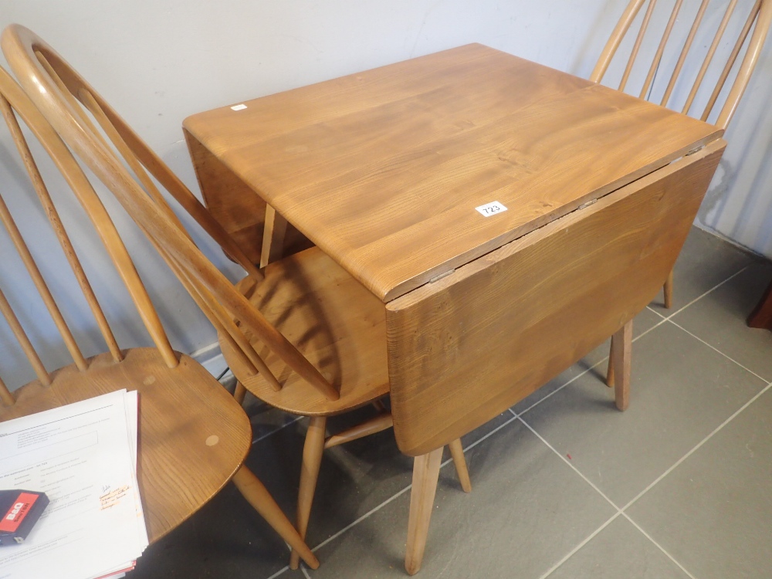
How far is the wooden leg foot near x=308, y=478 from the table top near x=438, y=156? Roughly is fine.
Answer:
Roughly 0.6 m
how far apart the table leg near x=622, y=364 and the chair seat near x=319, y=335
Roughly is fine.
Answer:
Roughly 0.7 m
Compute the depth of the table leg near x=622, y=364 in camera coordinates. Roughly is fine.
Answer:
Roughly 1.6 m
